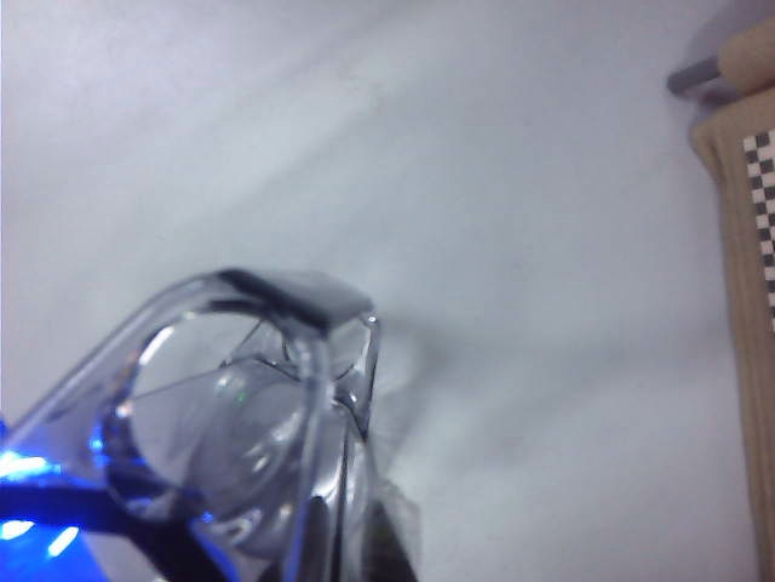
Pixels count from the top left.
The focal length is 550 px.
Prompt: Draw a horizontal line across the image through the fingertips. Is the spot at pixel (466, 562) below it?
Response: Yes.

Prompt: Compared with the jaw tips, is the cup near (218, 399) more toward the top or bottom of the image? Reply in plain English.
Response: The cup near (218, 399) is nearer the top of the image than the jaw tips.

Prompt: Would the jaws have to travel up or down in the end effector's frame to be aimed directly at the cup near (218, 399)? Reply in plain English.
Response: Shift down.

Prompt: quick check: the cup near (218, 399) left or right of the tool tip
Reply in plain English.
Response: Should be left.

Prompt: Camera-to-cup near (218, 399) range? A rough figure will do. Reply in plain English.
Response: I'd say 162 millimetres.

